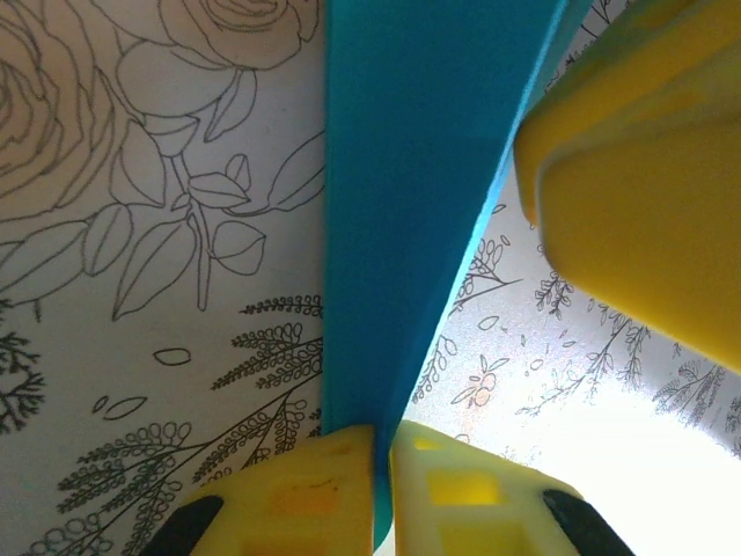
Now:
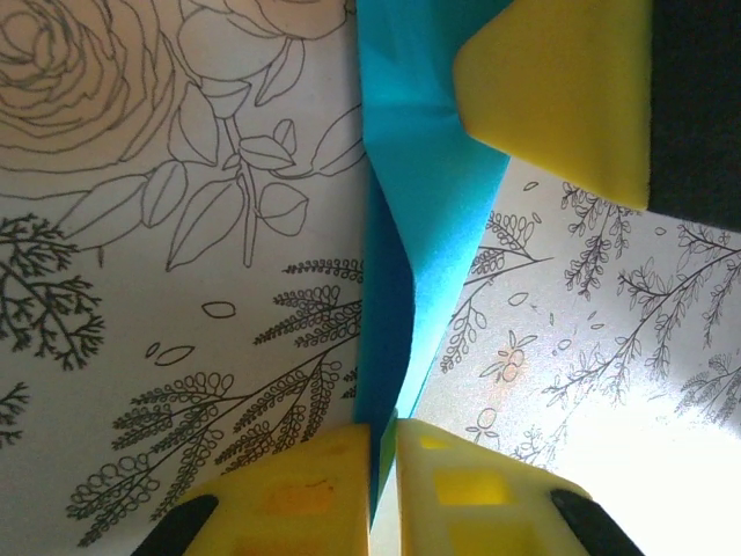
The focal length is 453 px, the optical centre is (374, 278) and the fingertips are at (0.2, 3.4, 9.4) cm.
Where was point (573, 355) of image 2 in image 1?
[546, 374]
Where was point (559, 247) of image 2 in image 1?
[529, 268]
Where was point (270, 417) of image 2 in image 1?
[232, 463]
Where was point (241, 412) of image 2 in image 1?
[200, 461]
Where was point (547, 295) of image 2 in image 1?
[517, 317]
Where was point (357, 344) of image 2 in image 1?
[321, 381]
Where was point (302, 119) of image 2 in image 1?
[256, 154]
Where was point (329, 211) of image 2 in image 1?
[288, 247]
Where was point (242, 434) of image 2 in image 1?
[203, 483]
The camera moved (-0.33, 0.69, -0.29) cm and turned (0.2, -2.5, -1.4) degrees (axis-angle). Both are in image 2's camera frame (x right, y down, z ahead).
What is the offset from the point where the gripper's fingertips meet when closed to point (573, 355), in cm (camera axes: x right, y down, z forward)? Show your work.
Match in image 1: (546, 374)
Lens distortion: small
Corrected for the turn = (546, 374) rotated by (-0.2, 2.5, 1.4) degrees = (567, 382)
Parallax in y = 382 - 355 = 27 px
Pixels from centre = 382 - 278 = 104 px
Depth = (focal length · move down - pixels from centre · move ahead) / parallax = (453 · 0.69 - 104 · (-0.29)) / 27 = (312.57 - (-30.16)) / 27 = 342.73 / 27 = 12.7 cm
Right of the camera = (x - centre x) · depth / focal length = (573 - 374) · 12.7 / 453 = 5.6 cm
Down from the camera = (y - centre y) · depth / focal length = (355 - 278) · 12.7 / 453 = 2.2 cm
From the fingertips = (right, down, depth) - fingertips = (5.6, 2.2, 12.7) - (0.2, 3.4, 9.4) = (5.4, -1.2, 3.3) cm
Between the fingers? no
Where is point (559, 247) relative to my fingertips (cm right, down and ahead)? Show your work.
Match in image 1: (529, 268)
Lens distortion: small
Corrected for the turn = (529, 268) rotated by (-0.2, 2.5, 1.4) degrees = (552, 274)
Parallax in y = 274 - 247 = 27 px
Pixels from centre = 274 - 278 = -4 px
Depth = (focal length · move down - pixels from centre · move ahead) / parallax = (453 · 0.69 - (-4) · (-0.29)) / 27 = (312.57 - 1.16) / 27 = 311.41 / 27 = 11.5 cm
Right of the camera = (x - centre x) · depth / focal length = (559 - 374) · 11.5 / 453 = 4.7 cm
Down from the camera = (y - centre y) · depth / focal length = (247 - 278) · 11.5 / 453 = -0.8 cm
From the fingertips = (right, down, depth) - fingertips = (4.7, -0.8, 11.5) - (0.2, 3.4, 9.4) = (4.5, -4.2, 2.1) cm
Between the fingers? no
